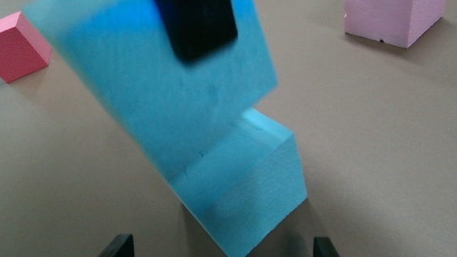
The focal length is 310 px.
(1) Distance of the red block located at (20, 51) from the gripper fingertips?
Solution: 395 mm away.
